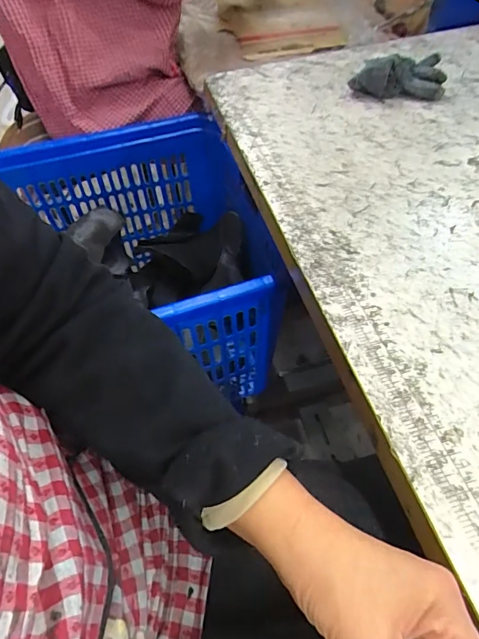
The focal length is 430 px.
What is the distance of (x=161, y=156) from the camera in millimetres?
940

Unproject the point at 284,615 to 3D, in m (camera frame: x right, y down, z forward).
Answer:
(0.036, 0.237, 0.347)

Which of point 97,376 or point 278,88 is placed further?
point 278,88

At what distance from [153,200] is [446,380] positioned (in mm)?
800

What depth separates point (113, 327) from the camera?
26.4 centimetres

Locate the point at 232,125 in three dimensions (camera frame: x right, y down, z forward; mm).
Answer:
(-10, -268, 602)

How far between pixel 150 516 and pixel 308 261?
272 millimetres

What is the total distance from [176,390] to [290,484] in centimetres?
8.8

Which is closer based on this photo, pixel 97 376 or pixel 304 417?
pixel 97 376

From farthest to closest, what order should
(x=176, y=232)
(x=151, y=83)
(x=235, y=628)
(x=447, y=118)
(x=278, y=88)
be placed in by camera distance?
(x=176, y=232) → (x=151, y=83) → (x=278, y=88) → (x=447, y=118) → (x=235, y=628)

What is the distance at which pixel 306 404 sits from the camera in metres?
1.127

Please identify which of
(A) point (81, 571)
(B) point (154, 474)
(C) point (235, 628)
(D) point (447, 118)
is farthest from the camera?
(D) point (447, 118)

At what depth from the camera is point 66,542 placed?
235 millimetres

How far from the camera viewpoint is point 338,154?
0.554m

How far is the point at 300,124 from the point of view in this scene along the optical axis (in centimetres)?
60.7

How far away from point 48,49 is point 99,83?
10.0 cm

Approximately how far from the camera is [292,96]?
66.6 cm

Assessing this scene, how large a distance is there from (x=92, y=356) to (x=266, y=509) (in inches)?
5.23

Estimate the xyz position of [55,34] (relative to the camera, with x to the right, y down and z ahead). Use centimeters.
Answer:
(-32.4, -50.0, 76.4)

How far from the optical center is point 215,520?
0.860 feet

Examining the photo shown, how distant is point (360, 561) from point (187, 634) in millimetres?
169

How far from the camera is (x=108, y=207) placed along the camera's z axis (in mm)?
944

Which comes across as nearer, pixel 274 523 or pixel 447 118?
pixel 274 523
